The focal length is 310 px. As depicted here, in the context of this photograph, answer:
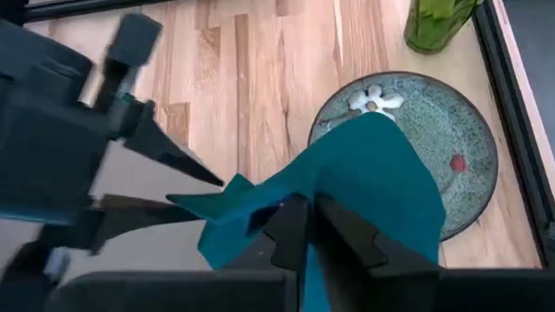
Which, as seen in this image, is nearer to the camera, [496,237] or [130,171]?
[496,237]

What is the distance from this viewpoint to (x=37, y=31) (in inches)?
20.95

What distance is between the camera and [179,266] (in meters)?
0.38

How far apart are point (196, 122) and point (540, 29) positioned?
1.54 m

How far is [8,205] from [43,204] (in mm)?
13

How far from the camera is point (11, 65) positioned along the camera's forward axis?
136 millimetres

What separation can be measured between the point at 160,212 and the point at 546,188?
1.282ft

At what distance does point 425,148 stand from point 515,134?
10.2cm

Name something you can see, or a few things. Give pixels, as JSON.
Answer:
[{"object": "napkin", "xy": [199, 205]}]

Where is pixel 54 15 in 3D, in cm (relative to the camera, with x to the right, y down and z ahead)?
(-38.8, -24.5, 53.3)

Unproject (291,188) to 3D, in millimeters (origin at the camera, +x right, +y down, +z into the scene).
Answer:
(5, 12, 113)

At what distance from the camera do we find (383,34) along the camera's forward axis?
0.43 metres

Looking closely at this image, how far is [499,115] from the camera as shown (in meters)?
0.37

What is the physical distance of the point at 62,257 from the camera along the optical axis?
175 millimetres

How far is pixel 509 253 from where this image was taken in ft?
1.07

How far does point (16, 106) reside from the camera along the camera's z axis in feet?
0.45

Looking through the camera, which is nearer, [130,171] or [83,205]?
[83,205]

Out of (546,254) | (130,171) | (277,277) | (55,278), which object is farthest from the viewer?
(130,171)
